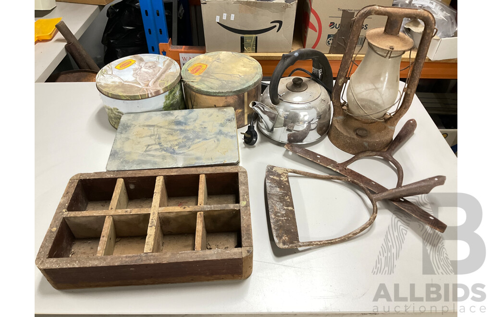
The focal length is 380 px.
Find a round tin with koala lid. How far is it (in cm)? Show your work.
Position in the image: (140, 85)
Opposite edges: (99, 91), (180, 79)
Span in pixels = √((180 - 99)² + (91 - 79)²) = 82 px
Actual span ≈ 19.5 cm
Distance = focal length × actual span / span in pixels = 380 × 19.5 / 82 = 90.4 cm
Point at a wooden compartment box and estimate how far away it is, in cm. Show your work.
Position in the image: (149, 228)
Opposite edges: (43, 241), (250, 216)
Span in pixels = √((250 - 43)² + (241 - 216)²) = 209 px
Actual span ≈ 39.7 cm
Distance = focal length × actual span / span in pixels = 380 × 39.7 / 209 = 72.2 cm
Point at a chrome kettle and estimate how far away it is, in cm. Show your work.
Position in the image: (296, 101)
Opposite edges: (278, 141), (319, 51)
Span in pixels = √((319 - 278)² + (141 - 51)²) = 99 px
Actual span ≈ 22.9 cm
Distance = focal length × actual span / span in pixels = 380 × 22.9 / 99 = 87.9 cm
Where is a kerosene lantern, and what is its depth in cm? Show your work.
Position in the image: (376, 80)
Opposite edges: (350, 152), (405, 8)
Span in pixels = √((405 - 350)² + (152 - 8)²) = 154 px
Actual span ≈ 33.4 cm
Distance = focal length × actual span / span in pixels = 380 × 33.4 / 154 = 82.4 cm
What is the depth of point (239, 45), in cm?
125.2
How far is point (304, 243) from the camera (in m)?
0.72
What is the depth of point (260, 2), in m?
1.12
